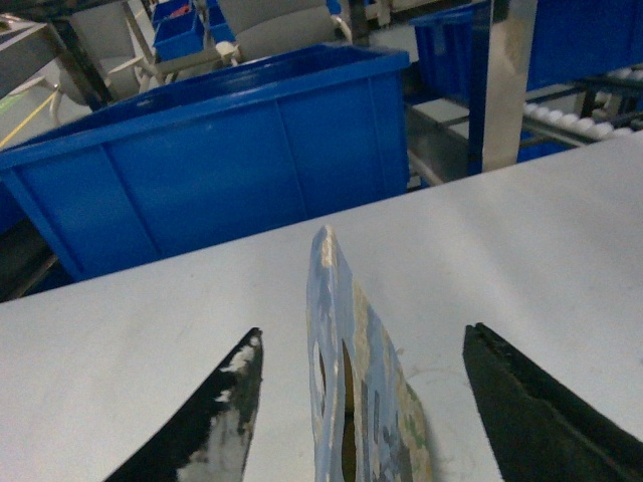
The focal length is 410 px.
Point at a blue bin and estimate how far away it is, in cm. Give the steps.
Pixel: (226, 155)
Endpoints: (25, 209), (402, 107)
Size in pixels = sqrt((402 - 25)**2 + (209 - 107)**2) = 391 px
Real size ~ 44.0 cm
Depth = focal length * real size / size in pixels = 410 * 44.0 / 391 = 46.1 cm
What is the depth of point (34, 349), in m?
0.374
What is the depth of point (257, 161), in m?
0.453
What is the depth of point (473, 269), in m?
0.335
